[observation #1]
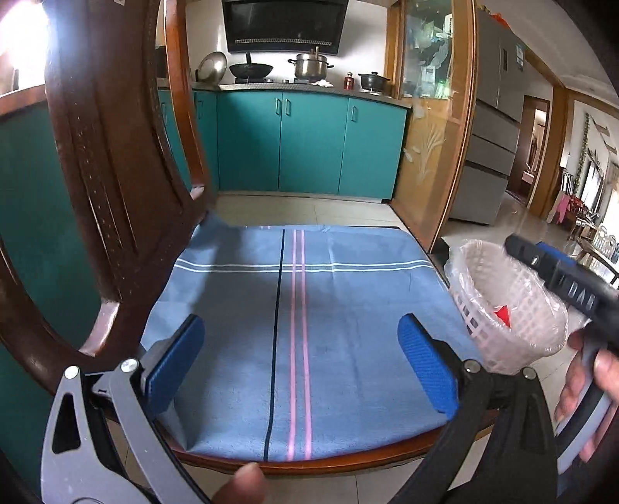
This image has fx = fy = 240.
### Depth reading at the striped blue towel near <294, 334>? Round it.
1 ft.

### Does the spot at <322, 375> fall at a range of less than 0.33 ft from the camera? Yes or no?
no

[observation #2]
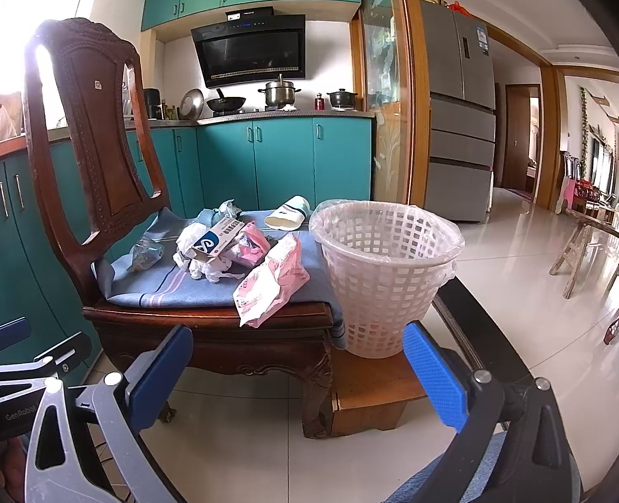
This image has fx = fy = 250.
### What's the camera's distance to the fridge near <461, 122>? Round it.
Estimated at 5 ft.

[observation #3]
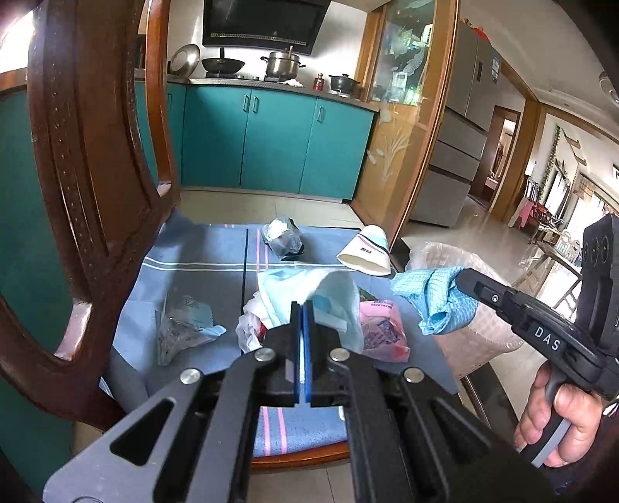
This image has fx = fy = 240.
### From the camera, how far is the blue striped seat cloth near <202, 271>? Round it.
It's 1 ft away.

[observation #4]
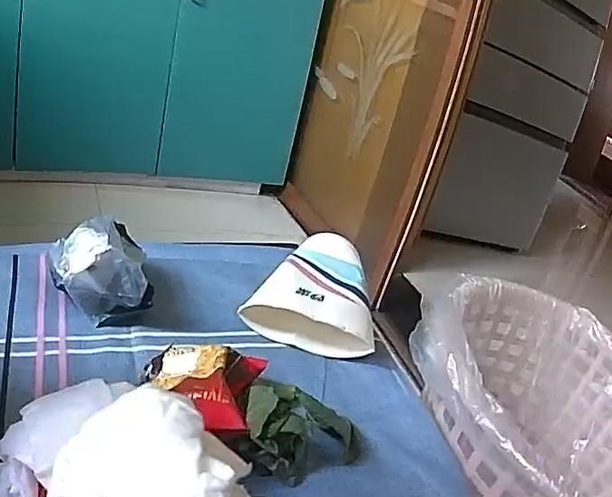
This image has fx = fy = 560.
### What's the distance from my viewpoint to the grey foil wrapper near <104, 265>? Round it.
It's about 1 ft away.

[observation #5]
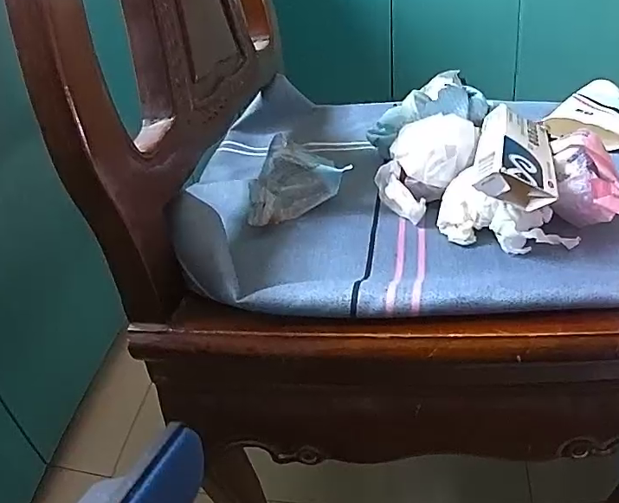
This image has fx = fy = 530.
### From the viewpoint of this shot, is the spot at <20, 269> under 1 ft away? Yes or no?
no

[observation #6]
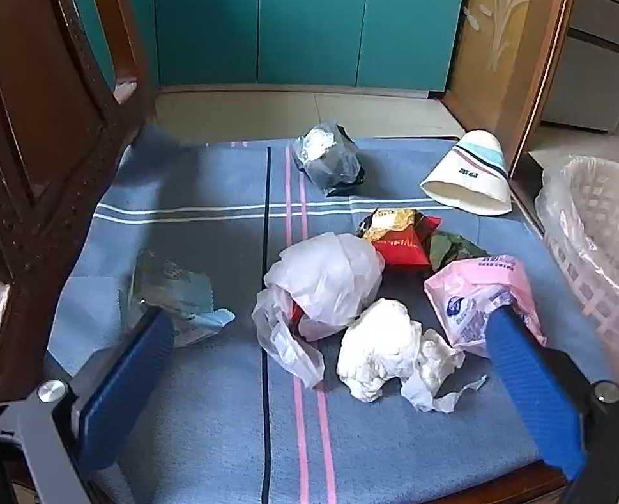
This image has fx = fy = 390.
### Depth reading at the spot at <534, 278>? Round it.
Close to 1 ft.

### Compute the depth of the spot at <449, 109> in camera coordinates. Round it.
It's 5 ft away.

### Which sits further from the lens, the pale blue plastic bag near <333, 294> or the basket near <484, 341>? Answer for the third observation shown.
My answer is the basket.

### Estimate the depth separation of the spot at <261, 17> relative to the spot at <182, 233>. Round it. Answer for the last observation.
I'd say 3 ft.

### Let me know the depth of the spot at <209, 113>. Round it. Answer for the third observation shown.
Looks like 4 ft.

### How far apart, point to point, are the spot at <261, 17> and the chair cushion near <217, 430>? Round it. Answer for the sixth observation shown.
Approximately 5 ft.

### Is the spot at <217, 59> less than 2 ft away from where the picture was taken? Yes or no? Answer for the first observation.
no

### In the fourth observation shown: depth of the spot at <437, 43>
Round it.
I'd estimate 4 ft.

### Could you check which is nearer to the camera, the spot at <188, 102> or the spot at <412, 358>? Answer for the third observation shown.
The spot at <412, 358> is closer to the camera.

